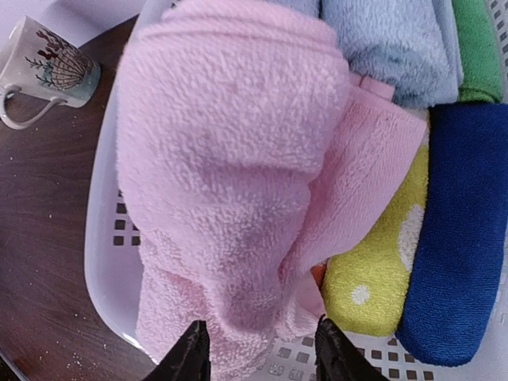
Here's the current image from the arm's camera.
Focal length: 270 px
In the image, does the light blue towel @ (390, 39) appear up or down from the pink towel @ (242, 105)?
up
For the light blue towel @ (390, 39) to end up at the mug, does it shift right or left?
left
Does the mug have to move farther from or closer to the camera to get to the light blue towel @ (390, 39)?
closer
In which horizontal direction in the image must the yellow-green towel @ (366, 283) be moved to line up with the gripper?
left
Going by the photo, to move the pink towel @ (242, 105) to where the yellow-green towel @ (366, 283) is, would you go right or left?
right
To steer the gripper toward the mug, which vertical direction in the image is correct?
up
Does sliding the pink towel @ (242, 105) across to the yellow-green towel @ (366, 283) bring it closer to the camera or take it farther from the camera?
farther
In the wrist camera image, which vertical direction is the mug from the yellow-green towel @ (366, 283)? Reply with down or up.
up
